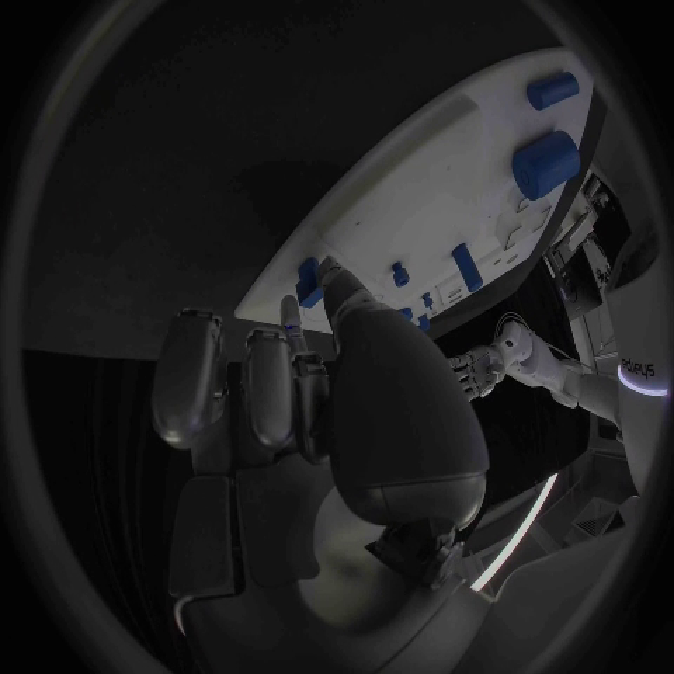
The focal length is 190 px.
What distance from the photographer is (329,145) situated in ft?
0.271

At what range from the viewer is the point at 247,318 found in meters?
0.186

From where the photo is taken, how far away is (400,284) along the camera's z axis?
0.156 meters

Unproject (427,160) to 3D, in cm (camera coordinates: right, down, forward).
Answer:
(5.2, -7.7, 7.9)

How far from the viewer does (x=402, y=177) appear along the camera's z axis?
0.284 feet

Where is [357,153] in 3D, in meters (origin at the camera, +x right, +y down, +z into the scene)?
(0.014, -0.085, 0.090)

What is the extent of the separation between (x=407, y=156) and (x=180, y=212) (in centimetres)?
13.1

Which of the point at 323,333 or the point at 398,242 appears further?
the point at 323,333

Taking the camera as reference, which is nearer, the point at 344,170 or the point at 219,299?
the point at 344,170

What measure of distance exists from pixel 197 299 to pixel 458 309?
55.1 cm

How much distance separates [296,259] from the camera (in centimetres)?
13.9

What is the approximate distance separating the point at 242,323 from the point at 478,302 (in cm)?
57.9

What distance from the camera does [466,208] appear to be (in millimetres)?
115

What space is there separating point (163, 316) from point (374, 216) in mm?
202

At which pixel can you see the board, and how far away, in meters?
(421, 197), 0.101 meters

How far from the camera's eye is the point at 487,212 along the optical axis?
0.138 meters

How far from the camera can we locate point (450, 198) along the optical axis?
4.11 inches

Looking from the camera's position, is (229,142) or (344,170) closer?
(229,142)
